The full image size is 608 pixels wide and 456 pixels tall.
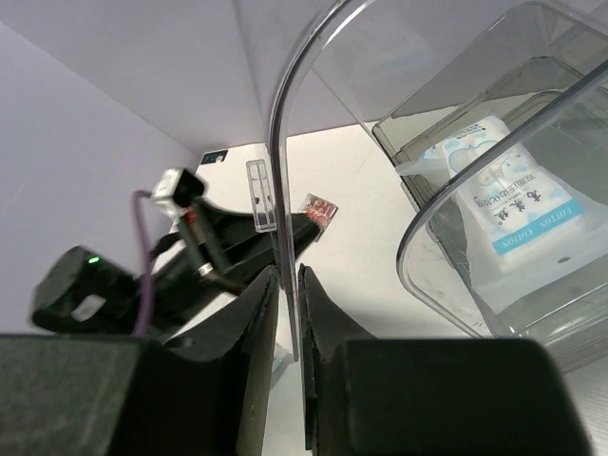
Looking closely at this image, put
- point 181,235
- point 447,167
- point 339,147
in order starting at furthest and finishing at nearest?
point 339,147 → point 181,235 → point 447,167

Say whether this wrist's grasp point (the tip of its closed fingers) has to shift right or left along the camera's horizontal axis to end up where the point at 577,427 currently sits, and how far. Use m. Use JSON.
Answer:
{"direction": "right", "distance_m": 0.028}

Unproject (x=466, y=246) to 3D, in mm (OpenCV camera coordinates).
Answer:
(120, 9, 274)

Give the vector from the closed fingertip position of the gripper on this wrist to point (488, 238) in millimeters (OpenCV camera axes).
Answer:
(138, -13, 114)

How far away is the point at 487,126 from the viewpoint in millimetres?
295

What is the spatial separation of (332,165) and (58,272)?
1.482 ft

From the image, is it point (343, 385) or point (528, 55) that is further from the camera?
point (528, 55)

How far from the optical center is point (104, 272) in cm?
29.9

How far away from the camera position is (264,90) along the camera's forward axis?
65.1 centimetres

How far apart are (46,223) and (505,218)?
34.15 inches

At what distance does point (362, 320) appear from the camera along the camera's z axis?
48.2 centimetres

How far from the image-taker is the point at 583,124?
10.09 inches

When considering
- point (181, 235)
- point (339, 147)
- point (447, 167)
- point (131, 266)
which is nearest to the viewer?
point (447, 167)

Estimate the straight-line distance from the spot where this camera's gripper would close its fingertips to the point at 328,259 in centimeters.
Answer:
41.7

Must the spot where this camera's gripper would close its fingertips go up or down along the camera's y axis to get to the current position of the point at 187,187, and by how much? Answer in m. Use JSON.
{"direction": "up", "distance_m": 0.062}

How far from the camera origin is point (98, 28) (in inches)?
25.38

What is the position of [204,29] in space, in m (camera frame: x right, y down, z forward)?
(-0.153, -0.313, 0.566)

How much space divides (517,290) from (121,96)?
898 millimetres

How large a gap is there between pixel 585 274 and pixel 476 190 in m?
0.09

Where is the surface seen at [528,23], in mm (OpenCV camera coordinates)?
(198, -186, 325)

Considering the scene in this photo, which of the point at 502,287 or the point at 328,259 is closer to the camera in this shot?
the point at 502,287

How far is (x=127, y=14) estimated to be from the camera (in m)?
0.59

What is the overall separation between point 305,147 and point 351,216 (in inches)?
8.50

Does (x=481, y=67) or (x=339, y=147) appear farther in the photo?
(x=339, y=147)

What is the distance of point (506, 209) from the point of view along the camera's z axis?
0.862 ft

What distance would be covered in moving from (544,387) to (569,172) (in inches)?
10.83

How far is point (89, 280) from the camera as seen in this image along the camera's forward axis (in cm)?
28.8
